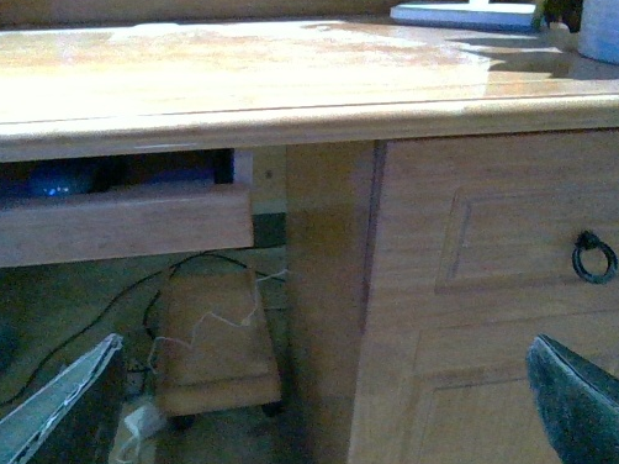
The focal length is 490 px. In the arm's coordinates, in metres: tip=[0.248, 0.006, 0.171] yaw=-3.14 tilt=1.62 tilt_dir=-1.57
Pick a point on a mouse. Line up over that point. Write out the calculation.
Mouse: pixel (62, 180)
Where the gripper would land: (320, 431)
Gap right in the image ≈ -0.163 m
Gap up in the image ≈ 0.242 m
Image right, in the arm's axes = (cos(yaw), sin(yaw)) = (cos(-3.14), sin(-3.14)) = (-1.000, -0.002)
Image up, in the arm's axes = (-sin(yaw), cos(yaw)) = (0.002, -1.000)
Move = gap right * image right + gap up * image up = -0.163 * (-1.000, -0.002) + 0.242 * (0.002, -1.000) = (0.163, -0.242) m
New position = tip + move = (0.248, 0.006) + (0.163, -0.242) = (0.411, -0.236) m
Distance to move = sqrt(0.163^2 + (-0.242)^2) = 0.292 m
Lined up before moving (within 0.02 m)? 0.292 >= 0.02, so no
